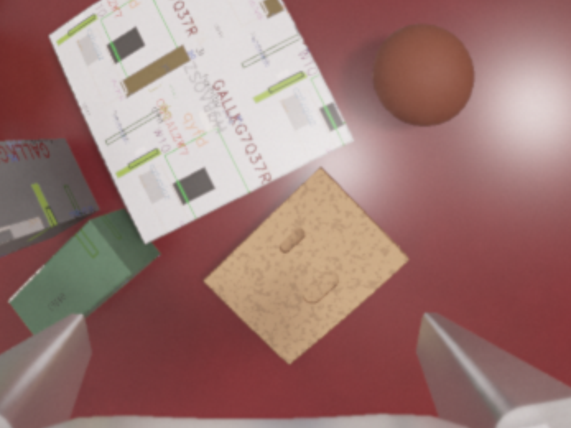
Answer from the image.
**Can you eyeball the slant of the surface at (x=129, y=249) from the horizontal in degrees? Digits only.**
90

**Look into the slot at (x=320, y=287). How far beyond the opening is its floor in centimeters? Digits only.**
0.3

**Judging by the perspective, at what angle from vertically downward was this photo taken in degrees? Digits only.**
11

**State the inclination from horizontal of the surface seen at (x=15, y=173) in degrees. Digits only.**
90

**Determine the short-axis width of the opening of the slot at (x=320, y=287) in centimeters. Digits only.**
0.9

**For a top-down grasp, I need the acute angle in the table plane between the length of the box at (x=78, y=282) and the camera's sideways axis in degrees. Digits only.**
39

